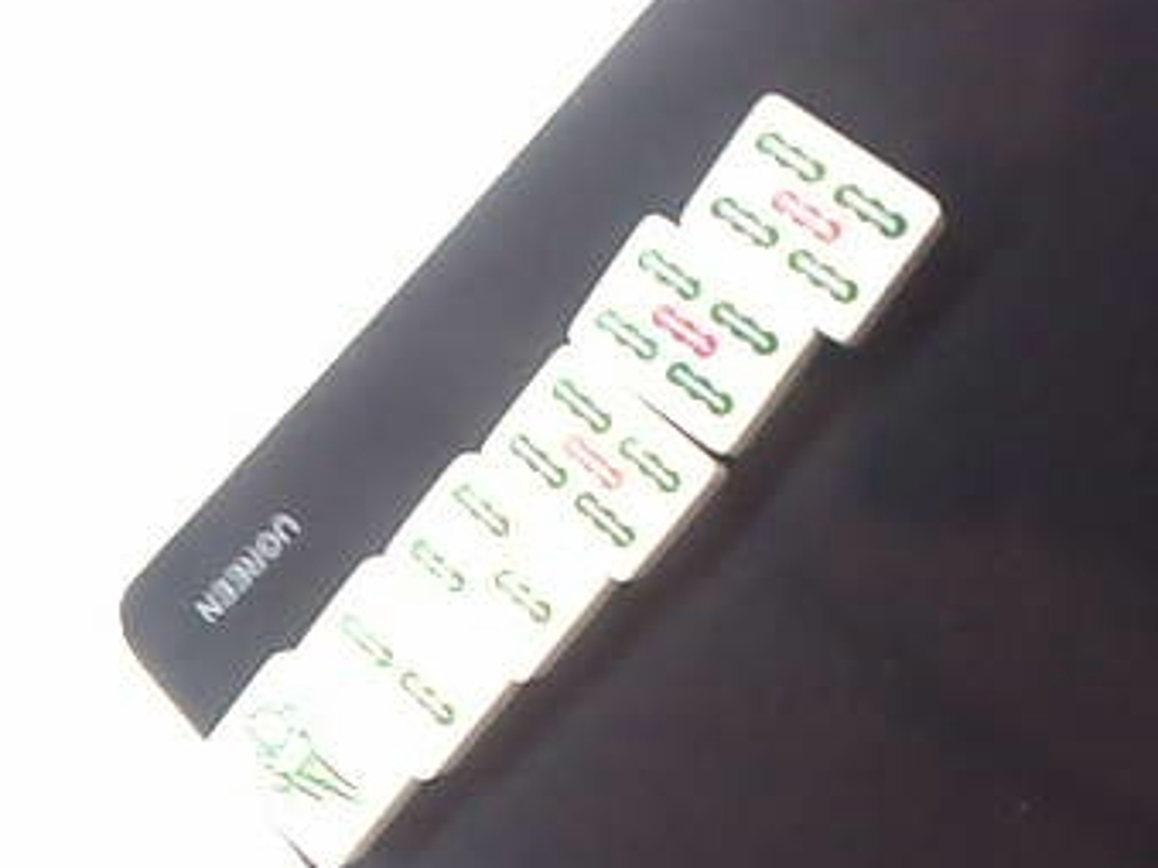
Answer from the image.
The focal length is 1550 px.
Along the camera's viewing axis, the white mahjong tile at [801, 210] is 32.1 centimeters out.
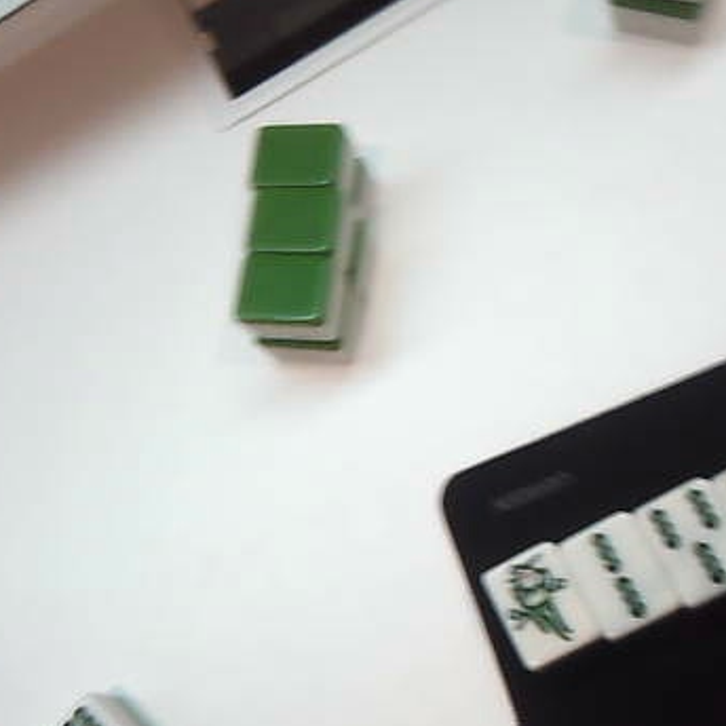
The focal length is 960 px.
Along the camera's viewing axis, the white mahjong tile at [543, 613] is 38.0 centimeters out.
